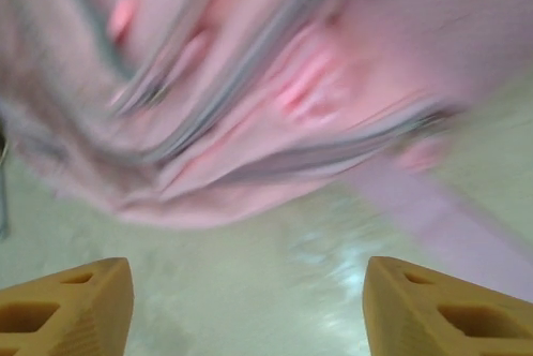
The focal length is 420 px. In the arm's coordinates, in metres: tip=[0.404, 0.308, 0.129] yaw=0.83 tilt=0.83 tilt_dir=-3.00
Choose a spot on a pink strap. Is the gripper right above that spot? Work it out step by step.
Pink strap: at (462, 224)
Spot straight below the gripper: (420, 215)
Gap right in the image ≈ 0.017 m
Gap up in the image ≈ -0.002 m
Image right, in the arm's axes = (cos(yaw), sin(yaw)) = (cos(0.83), sin(0.83)) = (0.675, 0.738)
Image up, in the arm's axes = (-sin(yaw), cos(yaw)) = (-0.738, 0.675)
Move = gap right * image right + gap up * image up = 0.017 * (0.675, 0.738) + (-0.002) * (-0.738, 0.675) = (0.013, 0.011) m
Goal = tip + move = (0.404, 0.308) + (0.013, 0.011) = (0.417, 0.319) m
Length of the move = sqrt(0.013^2 + 0.011^2) = 0.017 m
Lined up (within 0.02 m)? 0.017 < 0.02, so yes
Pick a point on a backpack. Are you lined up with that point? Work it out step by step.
Backpack: at (260, 31)
Spot straight below the gripper: (420, 215)
Gap right in the image ≈ -0.045 m
Gap up in the image ≈ 0.076 m
Image right, in the arm's axes = (cos(yaw), sin(yaw)) = (cos(0.83), sin(0.83)) = (0.675, 0.738)
Image up, in the arm's axes = (-sin(yaw), cos(yaw)) = (-0.738, 0.675)
Move = gap right * image right + gap up * image up = -0.045 * (0.675, 0.738) + 0.076 * (-0.738, 0.675) = (-0.086, 0.018) m
Goal = tip + move = (0.404, 0.308) + (-0.086, 0.018) = (0.318, 0.326) m
Length of the move = sqrt((-0.086)^2 + 0.018^2) = 0.088 m
Lined up (within 0.02 m)? 0.088 >= 0.02, so no
